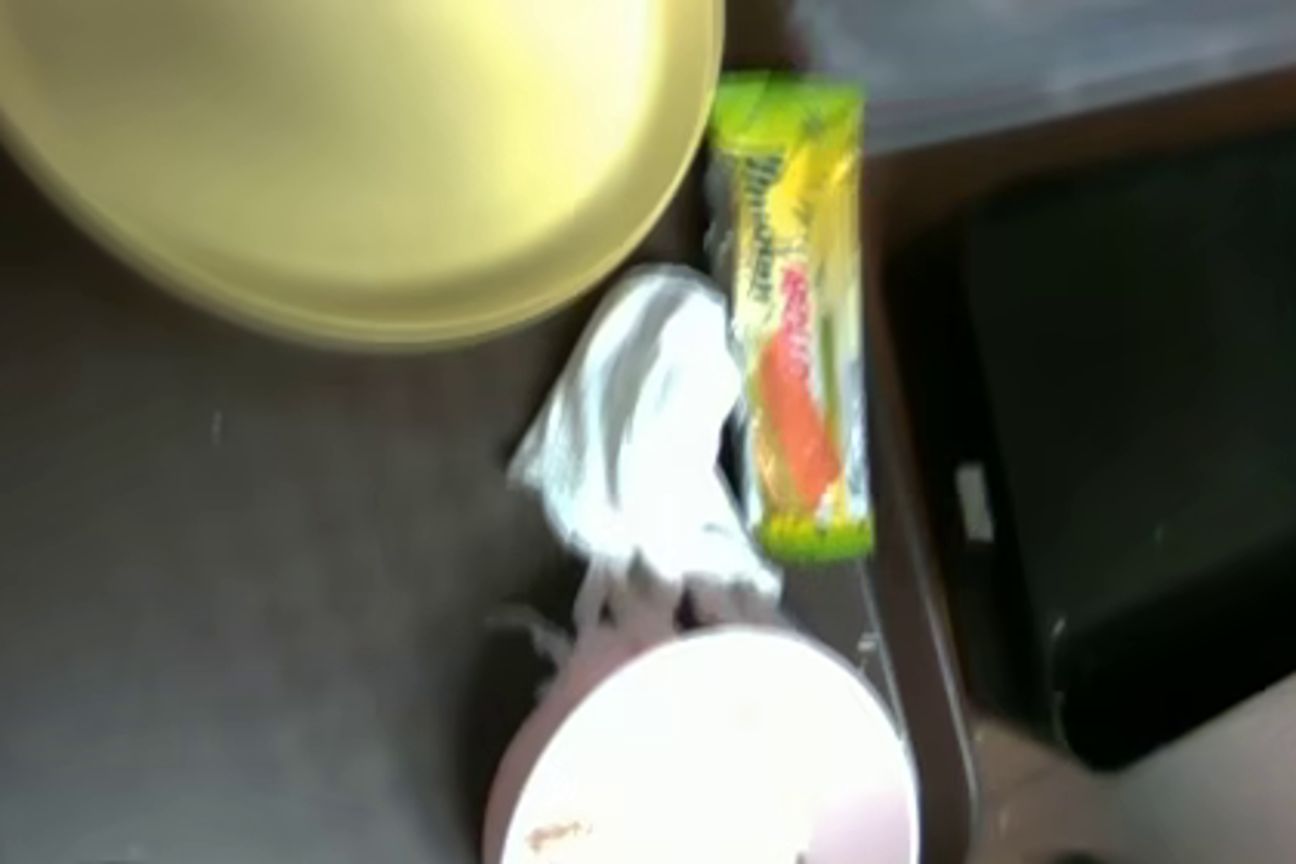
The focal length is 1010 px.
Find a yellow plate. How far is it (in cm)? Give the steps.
Pixel: (371, 168)
Endpoints: (35, 172), (683, 172)
Size in the image = 683 - 35 = 648 px
True size ≈ 15.3 cm
Depth = focal length * true size / size in the image = 1010 * 15.3 / 648 = 23.8 cm
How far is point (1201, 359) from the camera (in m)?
0.379
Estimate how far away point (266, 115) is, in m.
0.239
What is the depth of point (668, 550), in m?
0.258
